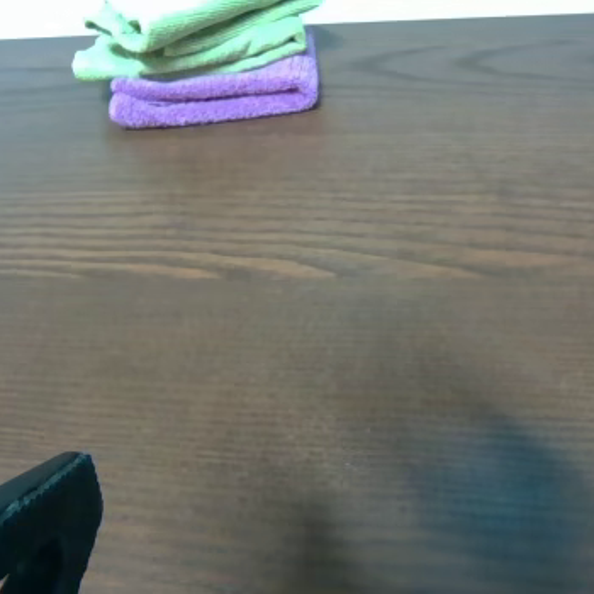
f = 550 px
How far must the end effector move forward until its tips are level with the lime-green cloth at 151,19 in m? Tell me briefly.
0.329m or so.
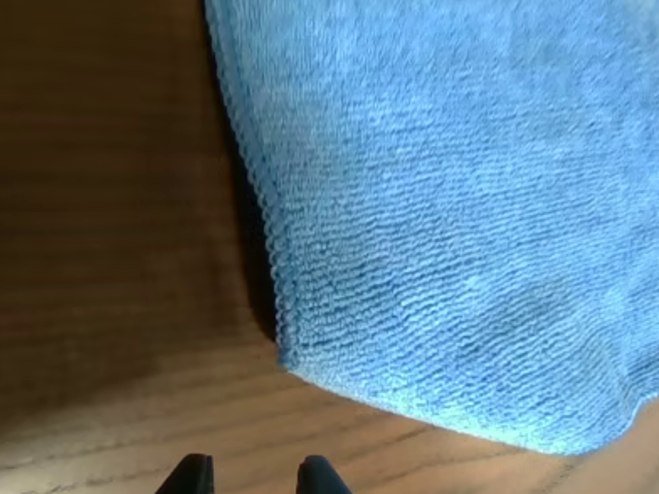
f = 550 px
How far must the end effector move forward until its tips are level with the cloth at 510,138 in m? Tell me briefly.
0.084m or so.
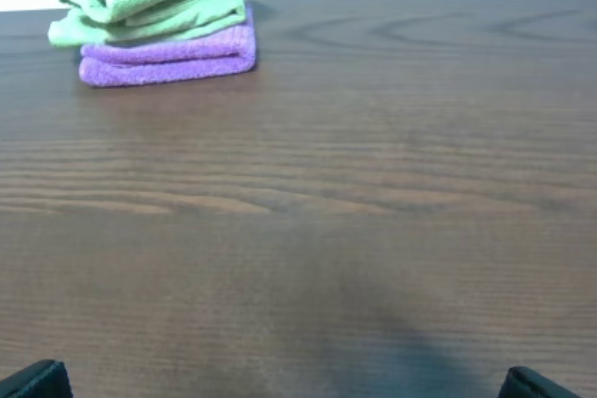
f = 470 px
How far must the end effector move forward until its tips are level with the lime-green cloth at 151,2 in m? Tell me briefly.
0.348m or so.
